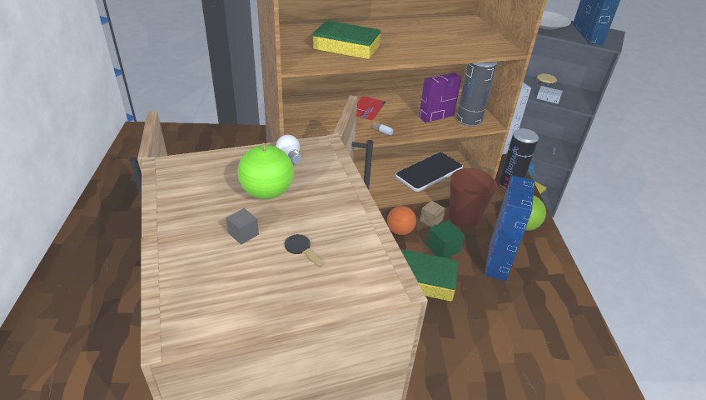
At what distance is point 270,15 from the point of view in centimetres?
77.4

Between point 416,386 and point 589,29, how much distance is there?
67.87 inches

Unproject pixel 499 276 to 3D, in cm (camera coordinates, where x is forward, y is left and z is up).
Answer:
(90.7, -26.5, -13.8)

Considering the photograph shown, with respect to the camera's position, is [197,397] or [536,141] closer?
[197,397]

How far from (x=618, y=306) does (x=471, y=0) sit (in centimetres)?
151.6

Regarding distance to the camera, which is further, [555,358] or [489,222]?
[489,222]

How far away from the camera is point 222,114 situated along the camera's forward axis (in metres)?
2.079

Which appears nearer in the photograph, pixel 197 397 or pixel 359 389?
pixel 197 397

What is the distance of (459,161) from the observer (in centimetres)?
118.7

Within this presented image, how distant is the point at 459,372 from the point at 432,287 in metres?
0.149

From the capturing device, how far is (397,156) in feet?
3.904

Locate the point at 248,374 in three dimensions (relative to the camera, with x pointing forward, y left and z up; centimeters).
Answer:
(47.5, 9.9, -16.5)

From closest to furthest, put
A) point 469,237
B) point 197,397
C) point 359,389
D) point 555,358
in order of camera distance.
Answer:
point 197,397 → point 359,389 → point 555,358 → point 469,237

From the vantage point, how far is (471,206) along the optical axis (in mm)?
967

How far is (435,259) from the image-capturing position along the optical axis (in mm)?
892

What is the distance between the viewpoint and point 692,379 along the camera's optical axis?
177.2 centimetres

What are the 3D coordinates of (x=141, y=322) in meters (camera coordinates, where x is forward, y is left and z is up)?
(0.459, 0.194, -0.112)

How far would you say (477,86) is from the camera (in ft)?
3.115

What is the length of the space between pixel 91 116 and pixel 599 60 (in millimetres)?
2000

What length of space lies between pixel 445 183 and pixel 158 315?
770 mm

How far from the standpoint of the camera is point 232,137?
1229mm

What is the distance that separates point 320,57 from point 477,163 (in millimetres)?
471

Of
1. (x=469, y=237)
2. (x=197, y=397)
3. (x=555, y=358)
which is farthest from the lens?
(x=469, y=237)
